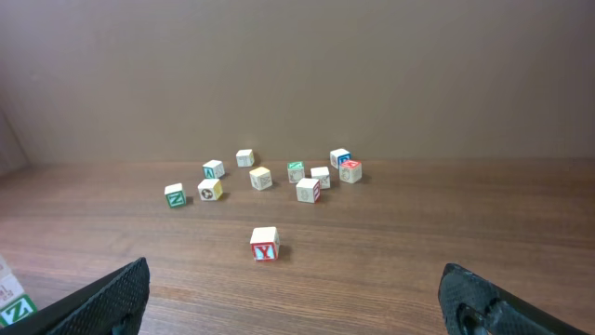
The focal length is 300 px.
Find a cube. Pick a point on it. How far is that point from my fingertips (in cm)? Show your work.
Where the fingertips would meet: at (293, 277), depth ≈ 9.5 cm
Cube: at (265, 243), depth ≈ 37.6 cm
Ahead = object depth − fingertip depth = 37.6 − 9.5 = 28.1 cm
Right of the fingertips ≈ -3.6 cm
Down from the fingertips ≈ 6.0 cm
Straight-line distance = √(ahead² + right² + down²) = √(28.1² + (-3.6)² + 6.0²) = 29.0 cm
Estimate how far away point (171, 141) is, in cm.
73.7
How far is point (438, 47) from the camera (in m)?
0.507
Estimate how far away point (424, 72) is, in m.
0.529
